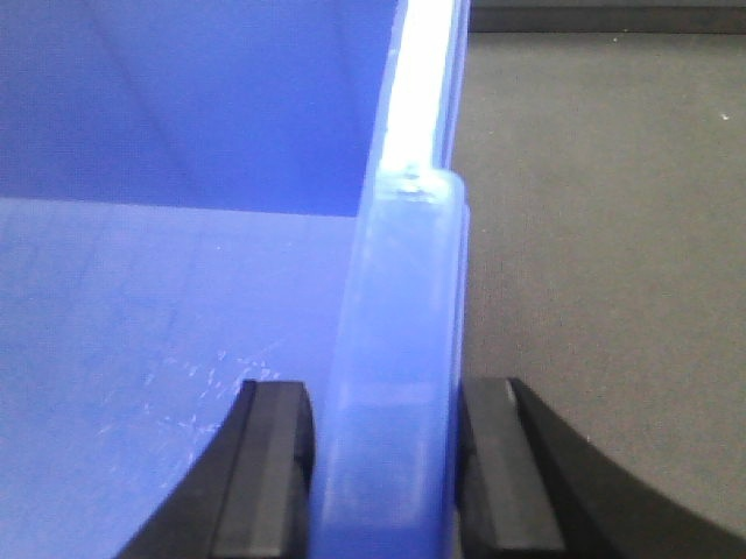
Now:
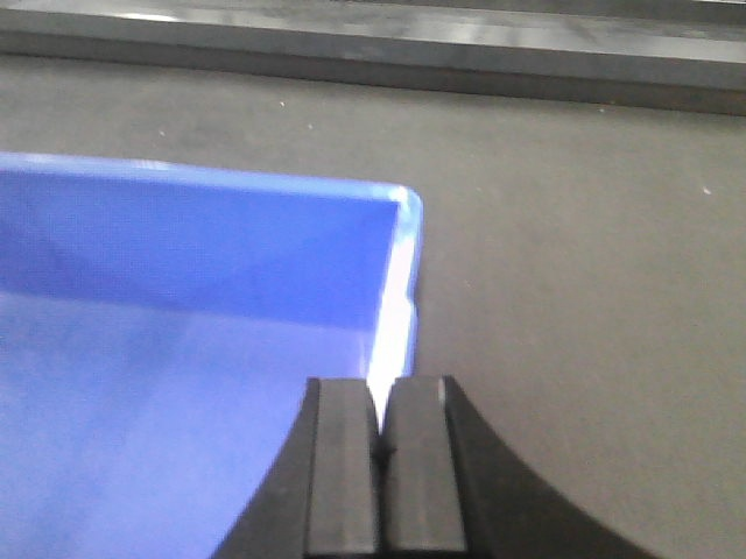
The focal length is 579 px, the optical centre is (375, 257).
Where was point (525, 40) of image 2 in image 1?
out of view
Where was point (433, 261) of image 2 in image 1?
hidden
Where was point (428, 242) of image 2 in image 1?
hidden
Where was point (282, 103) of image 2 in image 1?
hidden
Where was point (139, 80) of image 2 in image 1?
hidden
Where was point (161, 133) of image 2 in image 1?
hidden
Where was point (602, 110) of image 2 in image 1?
[614, 39]
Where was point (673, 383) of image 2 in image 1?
[692, 314]
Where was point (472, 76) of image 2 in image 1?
[479, 13]
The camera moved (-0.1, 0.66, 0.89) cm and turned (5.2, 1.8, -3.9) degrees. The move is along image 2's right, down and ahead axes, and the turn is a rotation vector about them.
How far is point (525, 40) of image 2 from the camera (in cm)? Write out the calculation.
Match in image 1: out of view, so can't triangulate
Estimated depth ≈ 86.9 cm
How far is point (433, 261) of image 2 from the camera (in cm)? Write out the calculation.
Match in image 1: hidden, so can't triangulate
Estimated depth ≈ 65.5 cm
